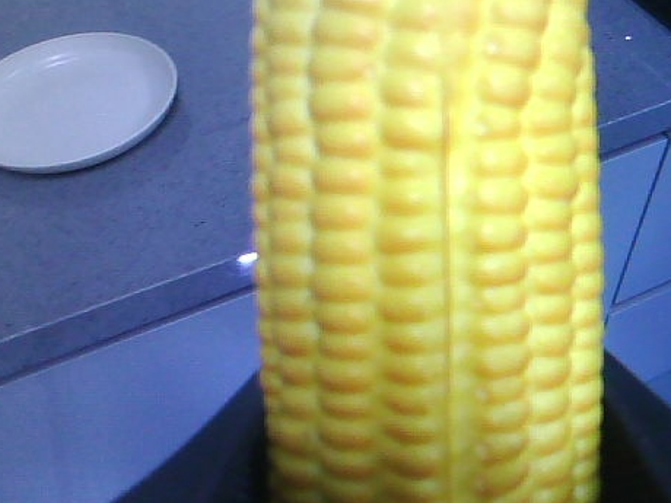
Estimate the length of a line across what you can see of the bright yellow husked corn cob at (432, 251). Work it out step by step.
Actual size ≈ 4.5 cm
Endpoints: (259, 254), (599, 249)
Size in the image = √((599 − 259)² + (254 − 249)²) = 340 px
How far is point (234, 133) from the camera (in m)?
0.665
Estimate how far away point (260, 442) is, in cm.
9.4
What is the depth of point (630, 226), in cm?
88.0
